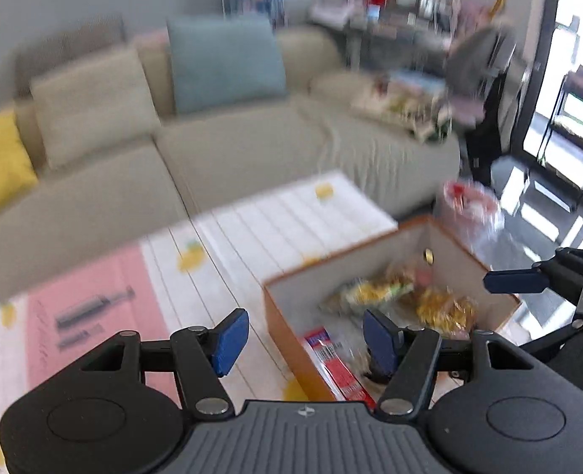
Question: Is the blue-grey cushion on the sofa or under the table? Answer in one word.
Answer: Sofa

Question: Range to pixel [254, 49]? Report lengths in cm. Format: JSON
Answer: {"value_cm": 105.2}

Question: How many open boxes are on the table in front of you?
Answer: One box

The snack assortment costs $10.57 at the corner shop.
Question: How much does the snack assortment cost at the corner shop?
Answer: $10.57

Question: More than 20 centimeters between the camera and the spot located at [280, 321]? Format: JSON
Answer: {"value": true}

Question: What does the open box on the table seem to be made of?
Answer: Brown cardboard

